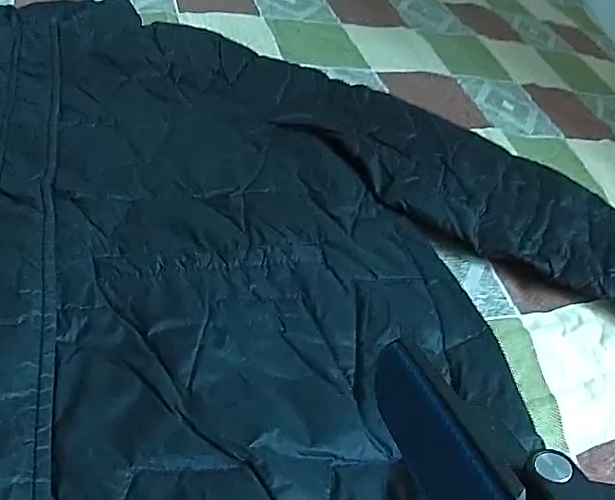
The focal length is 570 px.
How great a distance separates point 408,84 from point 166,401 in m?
0.45

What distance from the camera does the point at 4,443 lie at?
22.1 cm

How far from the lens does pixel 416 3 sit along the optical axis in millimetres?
757

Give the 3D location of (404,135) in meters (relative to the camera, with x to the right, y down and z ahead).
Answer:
(0.087, -0.097, 0.483)

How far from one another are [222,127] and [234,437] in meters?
0.27

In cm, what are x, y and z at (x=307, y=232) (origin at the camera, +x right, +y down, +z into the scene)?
(0.0, -1.1, 37.9)

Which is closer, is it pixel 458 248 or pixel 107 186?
pixel 107 186

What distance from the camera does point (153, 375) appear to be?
277 mm

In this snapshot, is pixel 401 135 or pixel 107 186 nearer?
pixel 107 186

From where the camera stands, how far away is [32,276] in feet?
0.98

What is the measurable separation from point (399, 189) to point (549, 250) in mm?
132

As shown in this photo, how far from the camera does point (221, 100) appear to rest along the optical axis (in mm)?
480

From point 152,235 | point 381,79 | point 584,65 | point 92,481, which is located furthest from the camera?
point 584,65

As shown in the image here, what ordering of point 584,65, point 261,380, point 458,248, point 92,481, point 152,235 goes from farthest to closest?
1. point 584,65
2. point 458,248
3. point 152,235
4. point 261,380
5. point 92,481

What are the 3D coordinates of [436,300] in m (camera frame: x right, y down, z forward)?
(0.084, 0.033, 0.358)

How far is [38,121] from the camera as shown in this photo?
41.2cm

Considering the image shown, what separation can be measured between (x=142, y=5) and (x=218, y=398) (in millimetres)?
517

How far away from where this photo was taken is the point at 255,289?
331 mm

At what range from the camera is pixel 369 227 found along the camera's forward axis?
15.82 inches

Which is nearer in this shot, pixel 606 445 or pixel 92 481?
pixel 92 481

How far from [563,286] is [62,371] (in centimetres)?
36.9

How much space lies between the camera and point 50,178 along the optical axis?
0.37m

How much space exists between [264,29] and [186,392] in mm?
468
